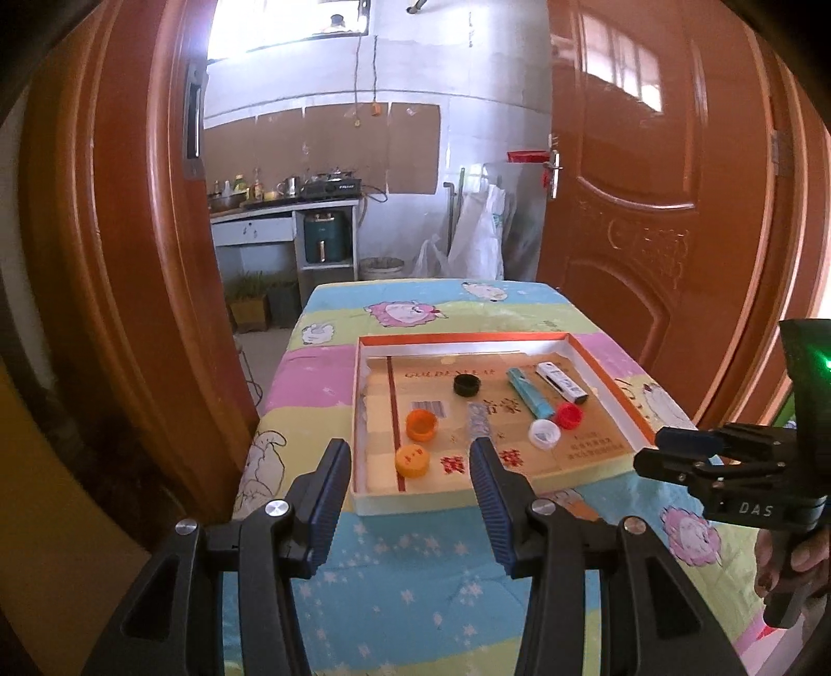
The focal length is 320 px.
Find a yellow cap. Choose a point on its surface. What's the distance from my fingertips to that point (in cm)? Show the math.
Where the fingertips would meet: pixel (411, 446), depth ≈ 13.1 cm
Yellow cap: pixel (411, 458), depth ≈ 26.4 cm
Forward = object depth - fingertip depth = 26.4 - 13.1 = 13.3 cm
Right of the fingertips ≈ -0.1 cm
Down from the fingertips ≈ 4.6 cm
Distance = sqrt(forward^2 + right^2 + down^2) = sqrt(13.3^2 + (-0.1)^2 + 4.6^2) = 14.1 cm
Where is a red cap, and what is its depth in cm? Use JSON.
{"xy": [570, 416], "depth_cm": 31.5}
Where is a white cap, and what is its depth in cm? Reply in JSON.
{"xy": [544, 432], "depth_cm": 28.9}
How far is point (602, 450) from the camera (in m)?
0.282
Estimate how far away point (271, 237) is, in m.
1.512
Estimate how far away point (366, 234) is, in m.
1.981
